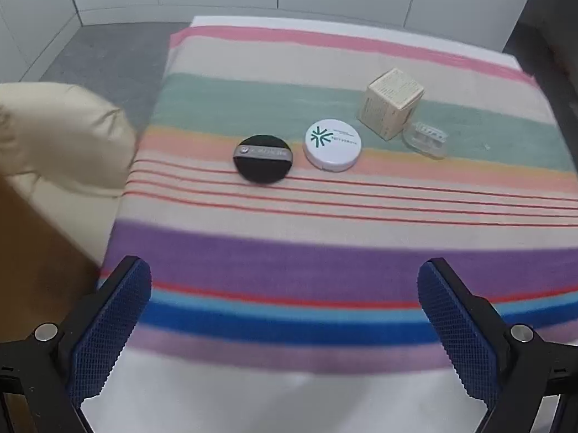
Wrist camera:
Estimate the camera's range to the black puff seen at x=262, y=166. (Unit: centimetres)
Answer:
31.7 centimetres.
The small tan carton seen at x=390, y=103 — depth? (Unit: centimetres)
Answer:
31.7 centimetres.
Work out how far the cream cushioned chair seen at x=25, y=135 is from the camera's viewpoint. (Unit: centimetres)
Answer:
30.3 centimetres.
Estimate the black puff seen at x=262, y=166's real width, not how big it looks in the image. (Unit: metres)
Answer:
0.056 metres.
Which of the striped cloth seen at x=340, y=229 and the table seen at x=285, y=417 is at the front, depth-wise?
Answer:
The table.
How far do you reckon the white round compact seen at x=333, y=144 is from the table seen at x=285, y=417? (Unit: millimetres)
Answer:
248 millimetres.
